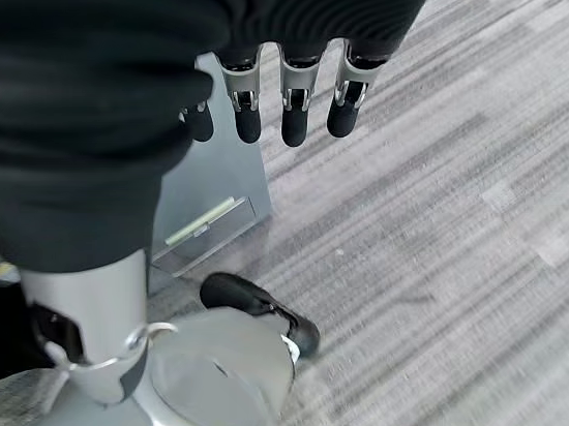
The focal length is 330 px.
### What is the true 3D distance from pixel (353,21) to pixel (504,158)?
~62.0cm

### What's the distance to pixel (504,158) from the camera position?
~58.1cm

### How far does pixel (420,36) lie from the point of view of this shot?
~68.7cm

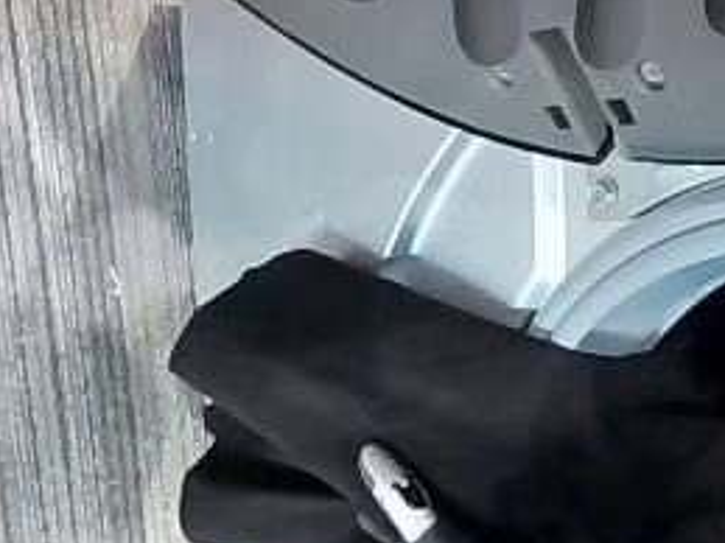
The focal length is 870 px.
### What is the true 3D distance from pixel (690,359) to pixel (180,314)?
~36.1cm

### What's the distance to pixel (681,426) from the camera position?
~32.7cm

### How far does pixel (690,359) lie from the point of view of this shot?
~33.6cm

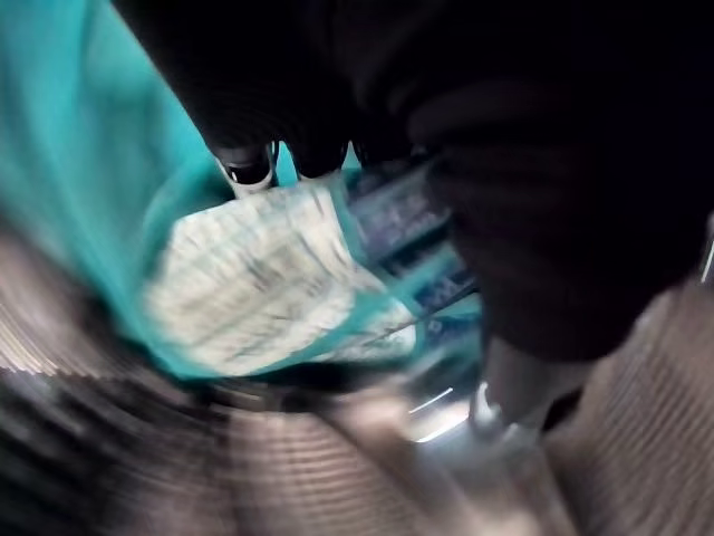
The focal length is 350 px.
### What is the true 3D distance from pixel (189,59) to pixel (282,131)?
~2.3cm

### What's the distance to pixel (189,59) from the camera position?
~6.2cm

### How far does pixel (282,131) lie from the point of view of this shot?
~8.1cm

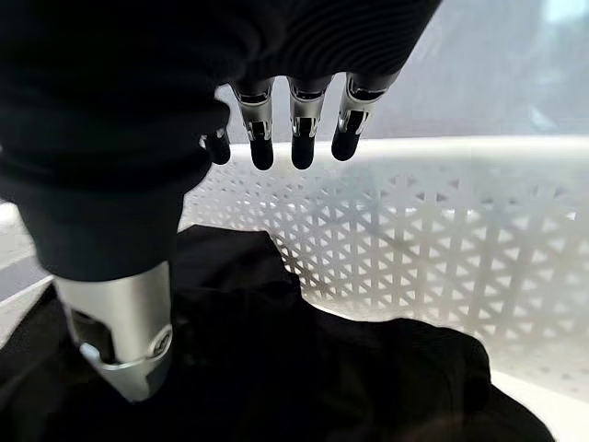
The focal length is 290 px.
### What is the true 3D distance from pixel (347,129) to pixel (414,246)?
~9.6cm

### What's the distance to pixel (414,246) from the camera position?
~19.0cm

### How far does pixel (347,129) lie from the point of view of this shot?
~13.8cm

